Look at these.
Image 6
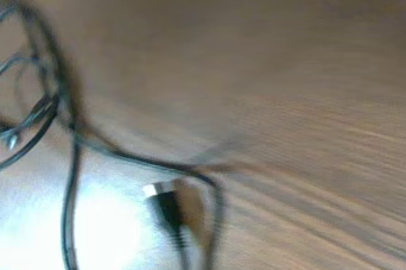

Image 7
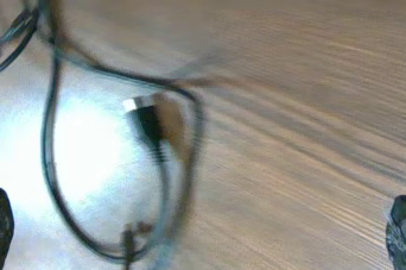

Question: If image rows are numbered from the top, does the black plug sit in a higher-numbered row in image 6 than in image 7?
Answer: Yes.

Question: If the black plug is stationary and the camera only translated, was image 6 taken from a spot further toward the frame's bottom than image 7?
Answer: No.

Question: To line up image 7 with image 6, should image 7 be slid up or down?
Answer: Down.

